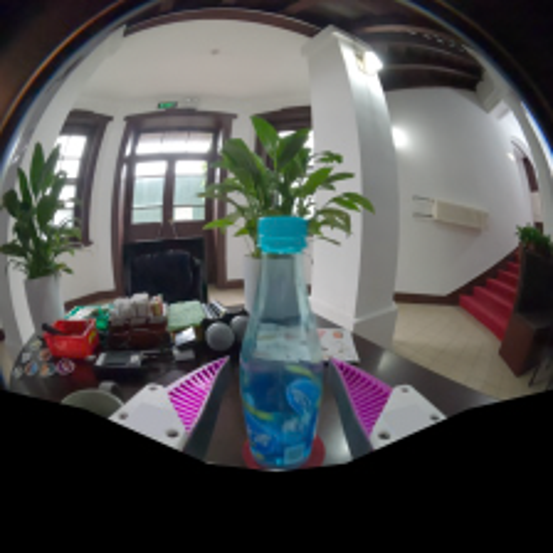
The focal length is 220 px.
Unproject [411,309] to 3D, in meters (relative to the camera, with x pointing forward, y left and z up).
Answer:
(2.328, -1.685, -0.437)

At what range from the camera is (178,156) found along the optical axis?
3.09m

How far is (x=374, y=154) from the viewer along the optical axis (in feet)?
3.08

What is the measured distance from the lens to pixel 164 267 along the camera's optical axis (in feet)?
2.92

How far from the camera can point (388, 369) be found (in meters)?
0.31

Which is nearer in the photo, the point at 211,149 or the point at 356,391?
the point at 356,391

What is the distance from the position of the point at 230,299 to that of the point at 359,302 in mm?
2329

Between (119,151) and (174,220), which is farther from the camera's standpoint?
(174,220)

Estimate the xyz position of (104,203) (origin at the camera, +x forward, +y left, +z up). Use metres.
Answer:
(2.421, 2.752, 1.140)

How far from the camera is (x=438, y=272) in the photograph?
2489 millimetres

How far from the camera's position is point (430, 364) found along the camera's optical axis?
1.23 m

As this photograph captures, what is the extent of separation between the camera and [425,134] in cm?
210.5

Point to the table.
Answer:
(415,371)

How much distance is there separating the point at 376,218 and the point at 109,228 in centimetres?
357.9

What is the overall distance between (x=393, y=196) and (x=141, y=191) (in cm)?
370.1

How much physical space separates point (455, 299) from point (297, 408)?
3.52m

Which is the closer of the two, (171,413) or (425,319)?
(171,413)

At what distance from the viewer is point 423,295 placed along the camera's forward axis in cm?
265.3
